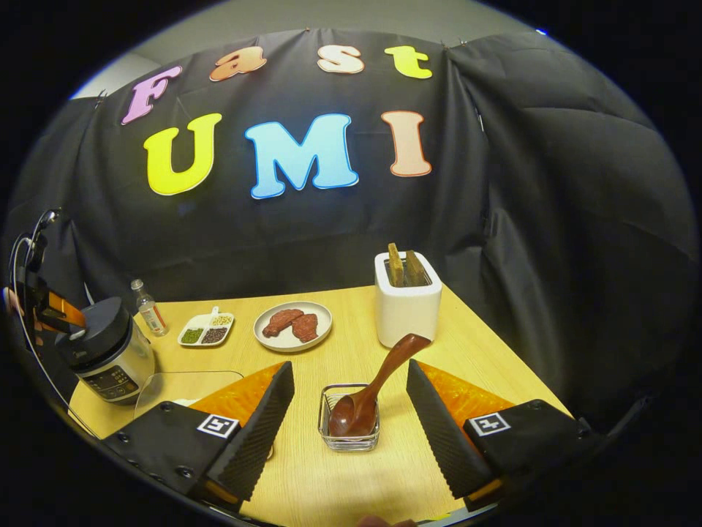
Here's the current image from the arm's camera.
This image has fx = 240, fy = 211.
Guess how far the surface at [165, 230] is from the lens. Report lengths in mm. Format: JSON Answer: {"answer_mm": 633}
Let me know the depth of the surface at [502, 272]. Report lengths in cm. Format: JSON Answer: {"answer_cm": 74.5}
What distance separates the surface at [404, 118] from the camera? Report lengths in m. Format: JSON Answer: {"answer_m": 0.698}
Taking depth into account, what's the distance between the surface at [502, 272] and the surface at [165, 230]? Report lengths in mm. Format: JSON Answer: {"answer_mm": 1239}
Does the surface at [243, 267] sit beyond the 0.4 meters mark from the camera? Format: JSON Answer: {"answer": true}
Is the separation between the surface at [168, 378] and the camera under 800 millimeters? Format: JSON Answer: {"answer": true}
